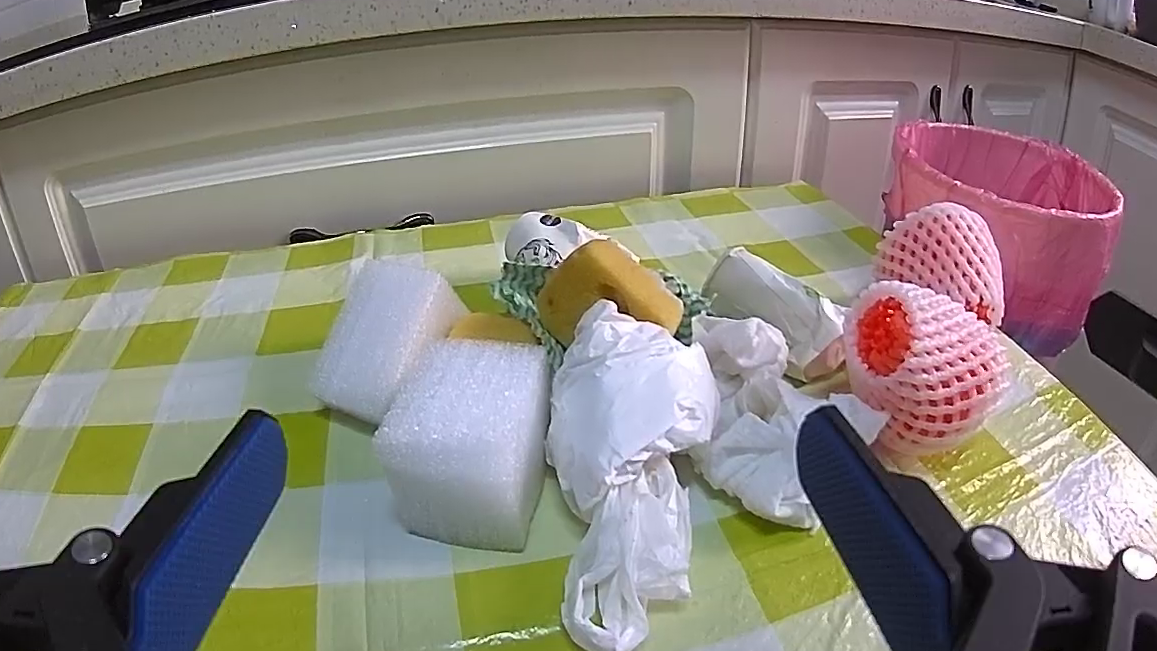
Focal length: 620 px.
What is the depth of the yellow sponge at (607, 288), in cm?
31.7
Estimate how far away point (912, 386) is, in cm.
22.4
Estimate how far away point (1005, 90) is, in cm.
62.7
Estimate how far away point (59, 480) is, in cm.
24.7
